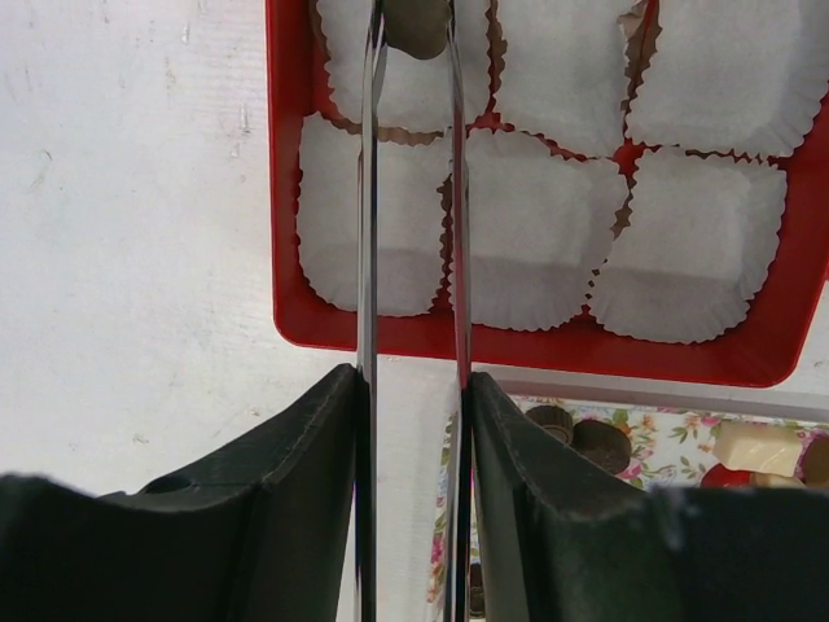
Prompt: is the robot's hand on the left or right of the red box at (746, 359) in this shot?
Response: left

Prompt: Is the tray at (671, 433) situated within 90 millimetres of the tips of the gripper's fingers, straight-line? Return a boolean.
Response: false

